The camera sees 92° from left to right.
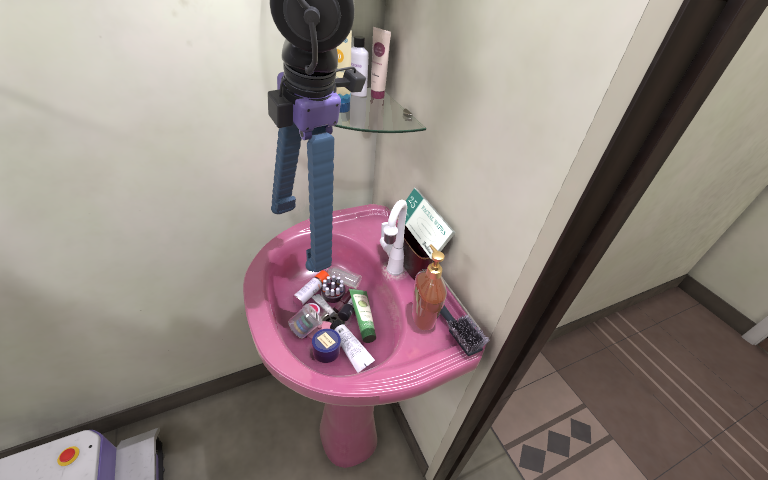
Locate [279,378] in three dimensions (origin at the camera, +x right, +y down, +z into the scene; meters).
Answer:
(-0.180, 0.239, 0.639)

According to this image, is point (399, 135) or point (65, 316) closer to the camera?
point (399, 135)

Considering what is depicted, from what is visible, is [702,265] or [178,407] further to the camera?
[702,265]

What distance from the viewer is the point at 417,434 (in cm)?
119.4

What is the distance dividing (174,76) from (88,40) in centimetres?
12.7

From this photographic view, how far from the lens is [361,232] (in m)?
0.908

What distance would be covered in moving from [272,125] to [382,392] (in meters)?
0.602

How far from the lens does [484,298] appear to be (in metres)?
0.675

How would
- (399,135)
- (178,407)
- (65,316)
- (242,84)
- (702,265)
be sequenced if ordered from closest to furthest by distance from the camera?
1. (242,84)
2. (399,135)
3. (65,316)
4. (178,407)
5. (702,265)

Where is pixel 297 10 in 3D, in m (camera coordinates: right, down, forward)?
(-0.084, -0.224, 0.361)

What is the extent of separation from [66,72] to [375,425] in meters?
1.284

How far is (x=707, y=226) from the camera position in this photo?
5.201ft

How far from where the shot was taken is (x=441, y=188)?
0.725 m

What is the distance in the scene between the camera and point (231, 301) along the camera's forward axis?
3.649 feet

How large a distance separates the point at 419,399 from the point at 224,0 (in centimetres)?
107.6

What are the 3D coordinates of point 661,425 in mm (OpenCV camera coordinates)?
(1056, 706, 1408)

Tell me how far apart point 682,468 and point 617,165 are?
1.474m

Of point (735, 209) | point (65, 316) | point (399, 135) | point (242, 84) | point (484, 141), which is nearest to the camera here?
point (484, 141)

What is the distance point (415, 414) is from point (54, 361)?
1.017 m

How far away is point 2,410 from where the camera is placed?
1.013 metres

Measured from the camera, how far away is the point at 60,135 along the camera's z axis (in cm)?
67.2

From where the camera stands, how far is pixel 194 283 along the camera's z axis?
1.012 meters

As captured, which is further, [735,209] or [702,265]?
[702,265]
